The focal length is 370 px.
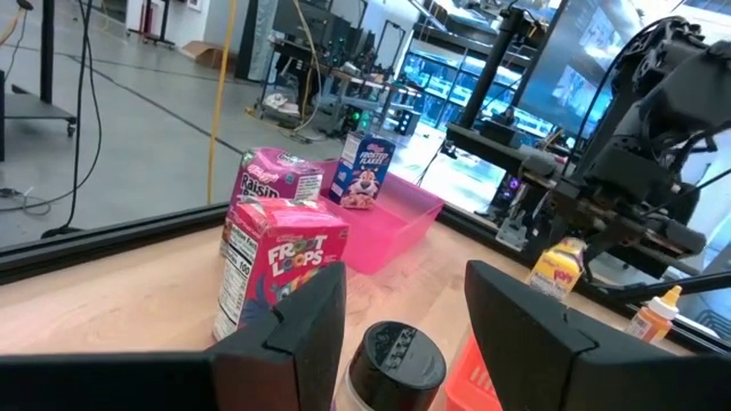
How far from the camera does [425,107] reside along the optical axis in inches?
182.70

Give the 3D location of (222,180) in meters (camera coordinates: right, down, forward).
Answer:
(-1.031, -0.201, 2.602)

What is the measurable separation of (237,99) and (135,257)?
5091 millimetres

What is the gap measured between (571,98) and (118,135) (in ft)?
9.490

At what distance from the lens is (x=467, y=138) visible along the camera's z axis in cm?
119.9

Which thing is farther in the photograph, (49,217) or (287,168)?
(49,217)

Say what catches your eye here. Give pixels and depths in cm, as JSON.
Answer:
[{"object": "dark can", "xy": [395, 363], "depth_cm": 15.8}]

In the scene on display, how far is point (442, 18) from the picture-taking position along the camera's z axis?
170.72 inches

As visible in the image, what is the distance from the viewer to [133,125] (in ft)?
9.701

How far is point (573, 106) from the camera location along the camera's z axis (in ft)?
4.054

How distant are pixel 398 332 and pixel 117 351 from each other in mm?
205

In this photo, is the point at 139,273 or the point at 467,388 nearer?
the point at 467,388

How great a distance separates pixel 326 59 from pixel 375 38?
2.276 ft

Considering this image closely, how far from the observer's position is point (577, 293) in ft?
2.096

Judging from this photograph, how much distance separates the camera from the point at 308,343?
67mm

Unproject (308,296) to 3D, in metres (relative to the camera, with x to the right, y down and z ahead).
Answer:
(-0.013, 0.019, 0.081)

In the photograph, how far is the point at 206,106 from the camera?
13.601 feet

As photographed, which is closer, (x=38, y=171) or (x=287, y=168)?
(x=287, y=168)
